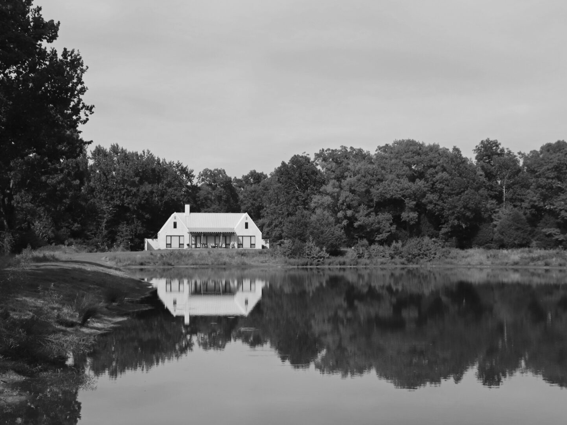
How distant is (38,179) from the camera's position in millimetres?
28539

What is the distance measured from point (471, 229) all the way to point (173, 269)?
32270 millimetres

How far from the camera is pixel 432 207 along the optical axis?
212ft

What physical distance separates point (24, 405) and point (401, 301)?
20881 millimetres

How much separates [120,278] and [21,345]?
854 inches

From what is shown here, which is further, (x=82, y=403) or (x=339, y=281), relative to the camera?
(x=339, y=281)

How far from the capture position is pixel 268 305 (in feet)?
87.2

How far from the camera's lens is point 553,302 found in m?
27.6

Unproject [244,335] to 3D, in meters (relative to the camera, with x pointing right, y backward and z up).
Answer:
(-1.20, -18.95, -3.82)

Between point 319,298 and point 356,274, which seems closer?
point 319,298

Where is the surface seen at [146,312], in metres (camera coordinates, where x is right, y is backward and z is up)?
(-5.20, -23.19, -3.79)

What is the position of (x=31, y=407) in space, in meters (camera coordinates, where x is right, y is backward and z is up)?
(-4.17, -10.14, -3.23)

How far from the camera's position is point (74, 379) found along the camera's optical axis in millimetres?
12230

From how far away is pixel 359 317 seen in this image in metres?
23.3

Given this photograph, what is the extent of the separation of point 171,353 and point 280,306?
10594mm

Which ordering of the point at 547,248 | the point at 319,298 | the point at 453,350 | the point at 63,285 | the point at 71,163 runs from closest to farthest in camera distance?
1. the point at 453,350
2. the point at 63,285
3. the point at 319,298
4. the point at 71,163
5. the point at 547,248

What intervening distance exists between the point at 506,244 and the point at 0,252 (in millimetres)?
50962

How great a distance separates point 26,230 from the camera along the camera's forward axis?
4340 centimetres

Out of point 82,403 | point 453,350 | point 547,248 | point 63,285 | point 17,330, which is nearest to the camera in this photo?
point 82,403

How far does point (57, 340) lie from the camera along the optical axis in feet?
48.2

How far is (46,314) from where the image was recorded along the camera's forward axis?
1653cm

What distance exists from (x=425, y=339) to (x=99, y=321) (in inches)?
397

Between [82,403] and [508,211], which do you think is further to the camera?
[508,211]
